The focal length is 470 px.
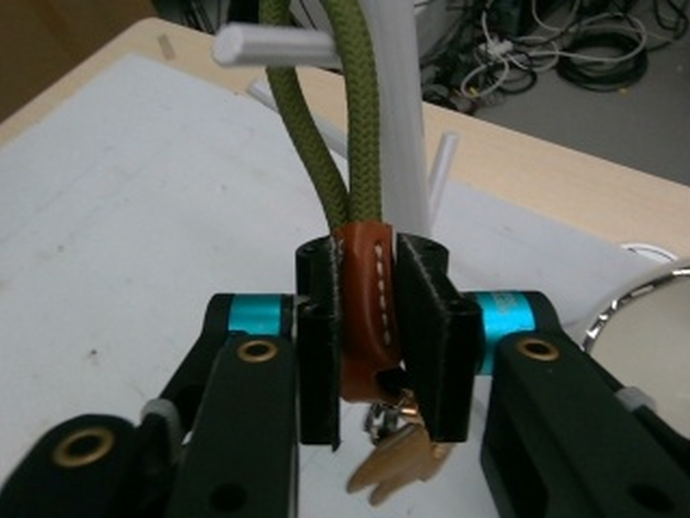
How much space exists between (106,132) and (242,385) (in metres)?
0.47

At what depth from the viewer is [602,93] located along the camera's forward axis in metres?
1.24

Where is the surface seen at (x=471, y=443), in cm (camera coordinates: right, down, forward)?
(6.3, 9.3, 24.0)

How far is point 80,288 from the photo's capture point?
1.132 feet

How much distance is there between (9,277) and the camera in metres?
0.37

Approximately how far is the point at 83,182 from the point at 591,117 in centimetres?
120.2

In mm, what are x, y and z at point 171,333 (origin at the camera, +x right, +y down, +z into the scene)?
(-117, 50, 308)

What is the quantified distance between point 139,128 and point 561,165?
14.77 inches

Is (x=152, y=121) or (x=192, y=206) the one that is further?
(x=152, y=121)

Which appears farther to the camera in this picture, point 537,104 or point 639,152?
point 537,104

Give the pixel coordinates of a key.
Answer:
(395, 458)

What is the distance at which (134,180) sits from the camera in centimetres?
40.3

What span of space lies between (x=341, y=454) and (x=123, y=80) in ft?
1.51

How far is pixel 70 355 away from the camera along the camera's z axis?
31.3 cm

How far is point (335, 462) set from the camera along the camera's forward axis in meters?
0.25

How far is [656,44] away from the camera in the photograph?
1.30m

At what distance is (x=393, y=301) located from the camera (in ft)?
0.33

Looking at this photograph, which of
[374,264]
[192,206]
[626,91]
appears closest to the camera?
[374,264]
